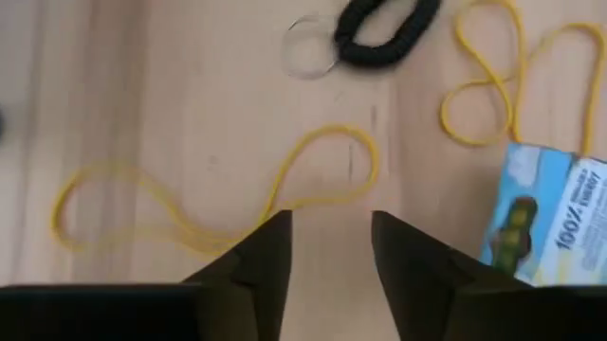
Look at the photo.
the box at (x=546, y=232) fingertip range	70 mm
